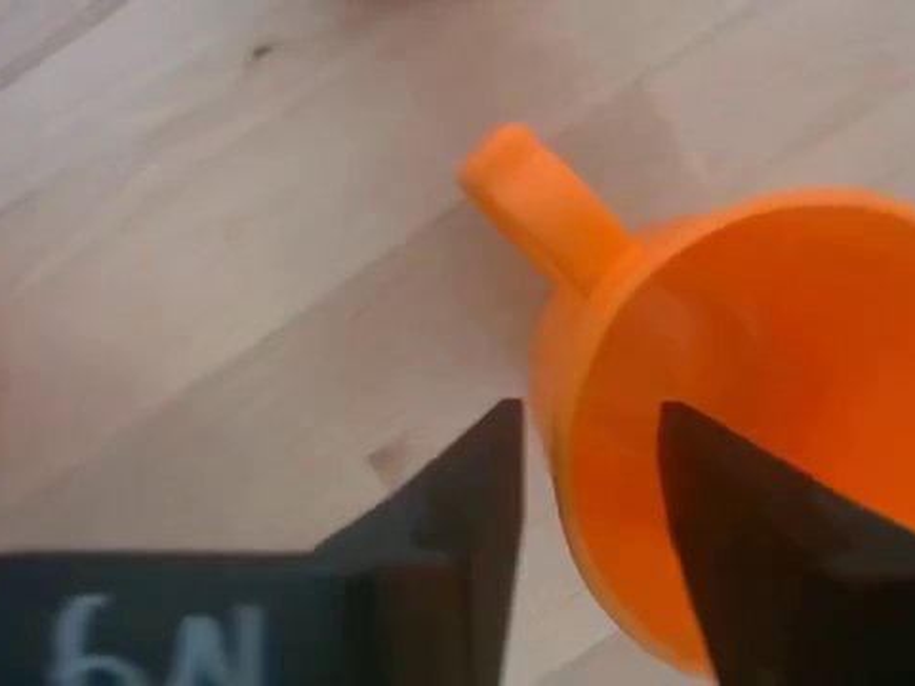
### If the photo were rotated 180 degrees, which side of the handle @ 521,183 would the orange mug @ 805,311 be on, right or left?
left

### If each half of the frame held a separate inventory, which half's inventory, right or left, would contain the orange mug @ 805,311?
right

